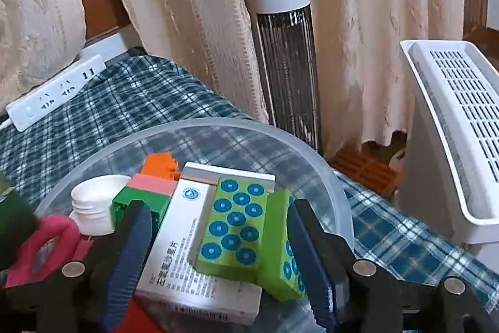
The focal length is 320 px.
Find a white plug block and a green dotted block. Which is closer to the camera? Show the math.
White plug block: pixel (33, 106), depth ≈ 44.5 cm
Green dotted block: pixel (229, 253), depth ≈ 14.9 cm
Depths: 14.9 < 44.5
Answer: green dotted block
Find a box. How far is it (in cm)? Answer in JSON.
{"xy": [168, 281], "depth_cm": 14.8}
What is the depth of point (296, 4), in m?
0.54
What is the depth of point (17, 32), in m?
0.39
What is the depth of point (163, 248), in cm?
16.5
